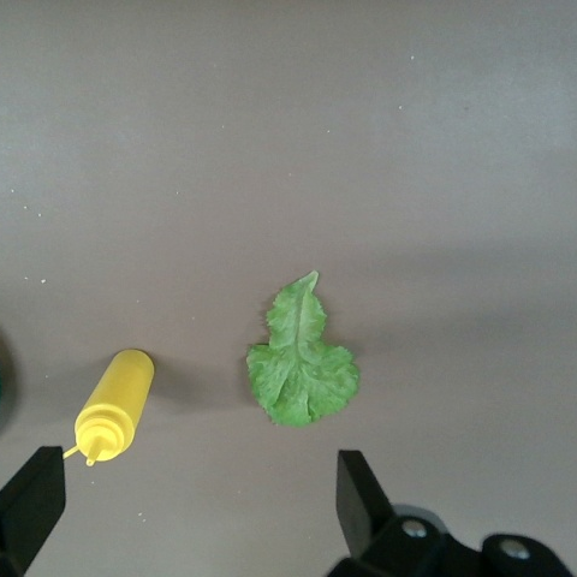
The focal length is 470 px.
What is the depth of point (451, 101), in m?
0.45
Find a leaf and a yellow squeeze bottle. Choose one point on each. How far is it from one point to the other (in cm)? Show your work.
Leaf: pixel (303, 379), depth ≈ 49.8 cm
Yellow squeeze bottle: pixel (108, 417), depth ≈ 36.1 cm
Difference in the image plane ≈ 17.1 cm
Depth difference = 49.8 − 36.1 = 13.7 cm
Total distance = √(difference in the image plane² + depth difference²) = √(17.1² + 13.7²) = 21.9 cm
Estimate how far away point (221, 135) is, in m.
0.45
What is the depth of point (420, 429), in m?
0.52
